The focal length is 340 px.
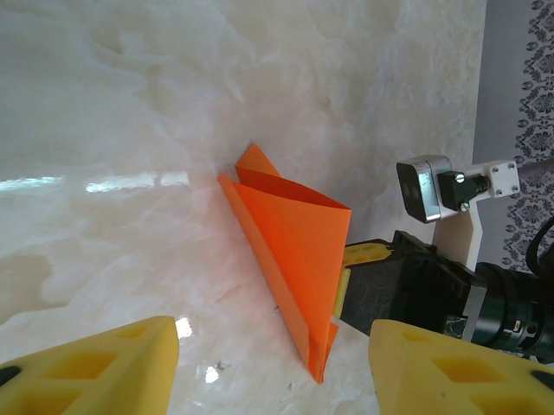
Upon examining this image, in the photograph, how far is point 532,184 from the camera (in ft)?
1.84

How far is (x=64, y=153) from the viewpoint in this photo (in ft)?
0.45

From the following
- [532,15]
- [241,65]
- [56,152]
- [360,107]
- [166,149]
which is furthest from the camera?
[532,15]

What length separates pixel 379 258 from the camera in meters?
0.21

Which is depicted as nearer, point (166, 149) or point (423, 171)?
point (166, 149)

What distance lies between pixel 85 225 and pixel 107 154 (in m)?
0.03

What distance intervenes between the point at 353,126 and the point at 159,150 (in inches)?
6.80

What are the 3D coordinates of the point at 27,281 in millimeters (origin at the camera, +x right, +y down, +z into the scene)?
(-96, 28, 133)

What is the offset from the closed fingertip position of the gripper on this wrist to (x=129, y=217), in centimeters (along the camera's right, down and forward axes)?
(-6.7, -3.1, 6.5)

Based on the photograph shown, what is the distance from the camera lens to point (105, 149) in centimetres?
14.7

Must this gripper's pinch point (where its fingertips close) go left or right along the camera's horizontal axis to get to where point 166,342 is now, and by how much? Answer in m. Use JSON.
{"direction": "left", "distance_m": 0.027}

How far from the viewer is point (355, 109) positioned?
0.918ft

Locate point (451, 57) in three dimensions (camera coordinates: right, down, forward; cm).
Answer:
(22.3, -19.0, 41.7)

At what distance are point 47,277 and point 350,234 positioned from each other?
0.23 metres

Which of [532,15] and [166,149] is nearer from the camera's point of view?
[166,149]

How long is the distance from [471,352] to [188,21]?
0.580 ft

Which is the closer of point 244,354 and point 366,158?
point 244,354

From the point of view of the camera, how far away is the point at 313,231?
0.18m

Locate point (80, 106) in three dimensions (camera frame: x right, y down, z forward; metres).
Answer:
(-0.078, -0.043, 0.138)

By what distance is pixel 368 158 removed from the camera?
0.999ft

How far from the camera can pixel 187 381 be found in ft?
0.64

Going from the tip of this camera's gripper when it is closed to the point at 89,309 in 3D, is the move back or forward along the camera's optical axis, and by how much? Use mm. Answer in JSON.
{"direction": "forward", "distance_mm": 57}

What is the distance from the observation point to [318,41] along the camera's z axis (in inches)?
9.33

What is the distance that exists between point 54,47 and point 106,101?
0.084 ft

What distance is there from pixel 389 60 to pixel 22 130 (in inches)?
11.59

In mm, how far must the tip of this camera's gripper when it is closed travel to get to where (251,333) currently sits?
141

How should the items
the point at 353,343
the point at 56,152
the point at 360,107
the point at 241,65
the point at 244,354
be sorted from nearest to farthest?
the point at 56,152
the point at 241,65
the point at 244,354
the point at 360,107
the point at 353,343
